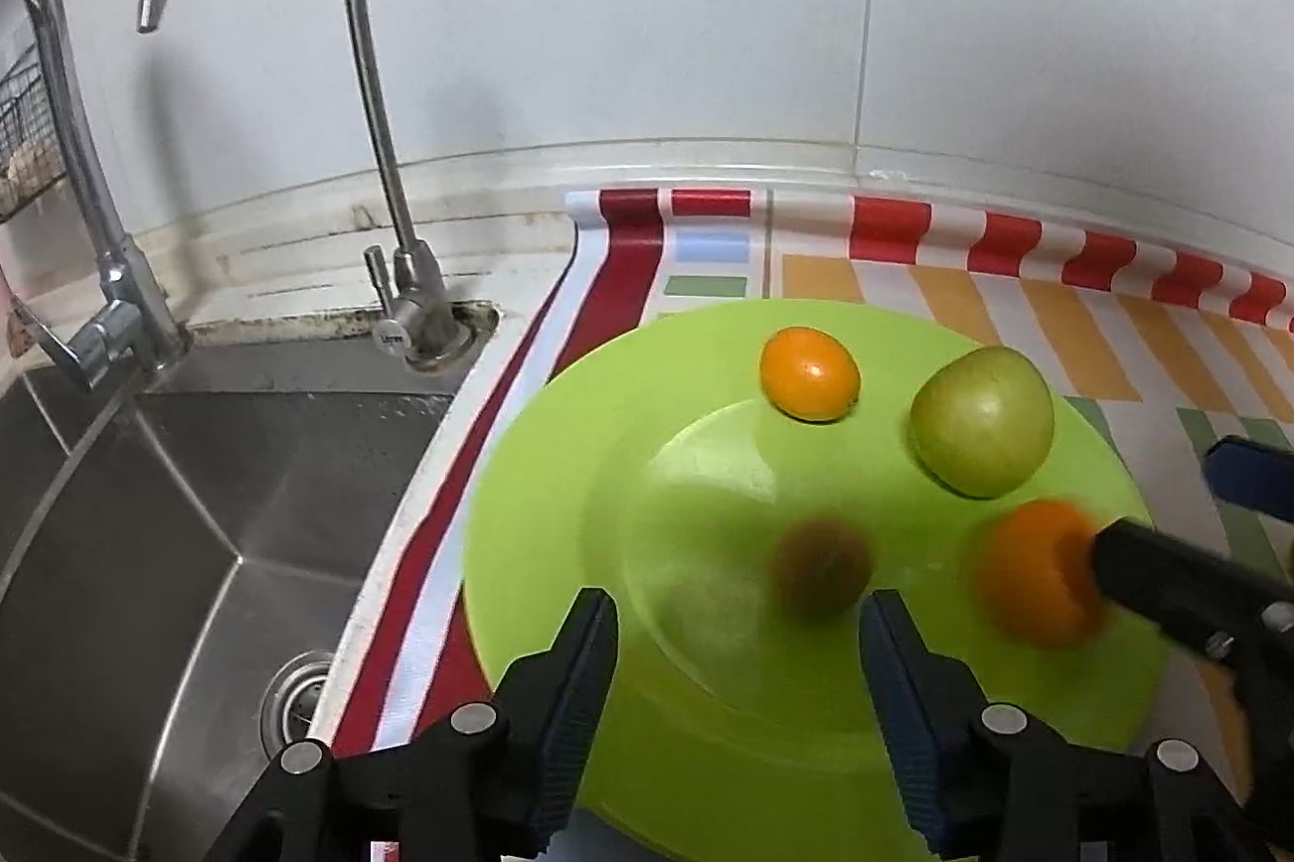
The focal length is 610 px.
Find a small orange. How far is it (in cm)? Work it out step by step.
Pixel: (808, 371)
Opposite edges: (759, 374), (859, 374)
Size in the image = 859 - 759 = 100 px
Actual size ≈ 3.5 cm
Distance from the camera = focal length · actual size / size in the image = 610 · 3.5 / 100 = 21.4 cm
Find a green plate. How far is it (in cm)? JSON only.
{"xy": [648, 479], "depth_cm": 20.1}
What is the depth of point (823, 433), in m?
0.218
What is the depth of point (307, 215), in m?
0.319
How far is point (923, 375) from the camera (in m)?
0.233
